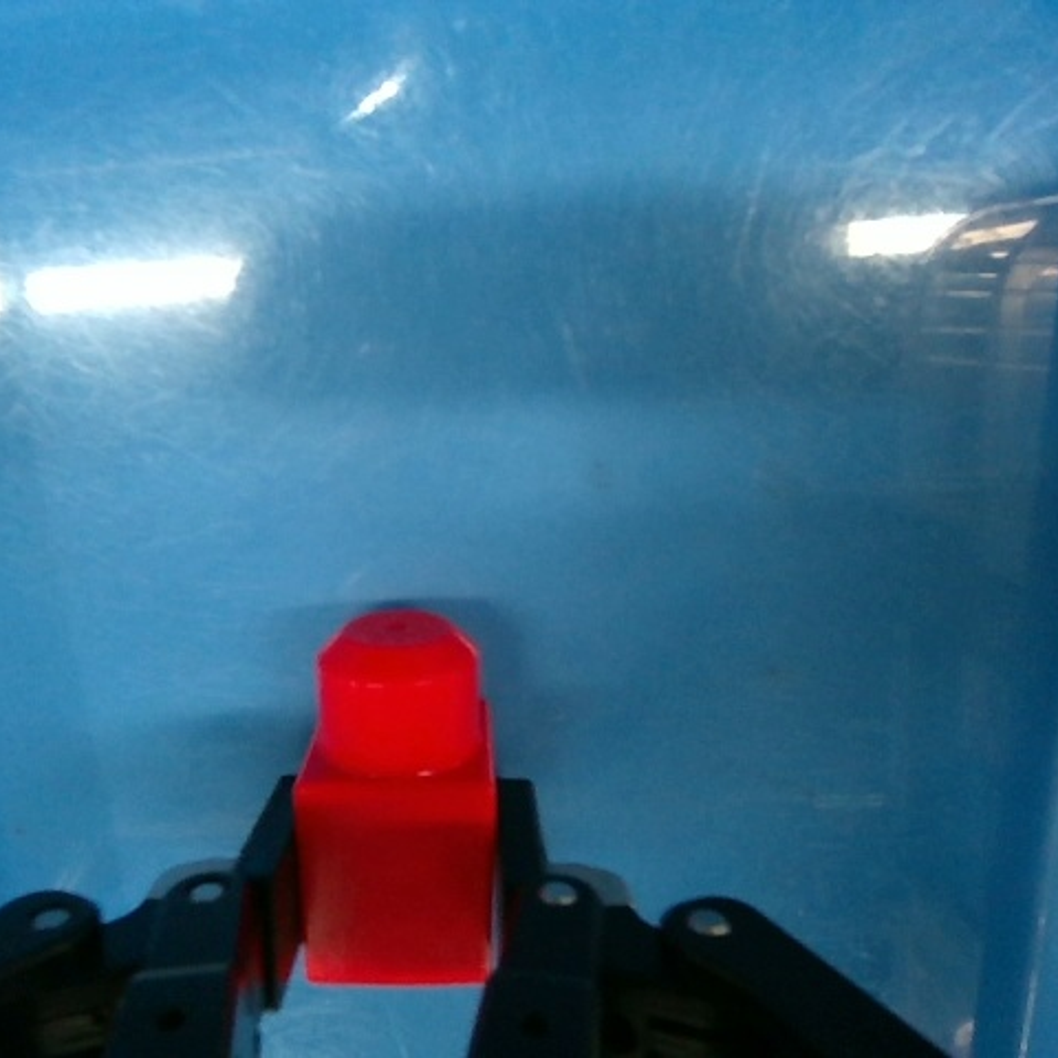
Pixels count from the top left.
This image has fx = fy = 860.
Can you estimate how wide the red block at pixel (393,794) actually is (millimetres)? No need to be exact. 31 millimeters
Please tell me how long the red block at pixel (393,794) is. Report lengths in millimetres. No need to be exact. 60 millimeters
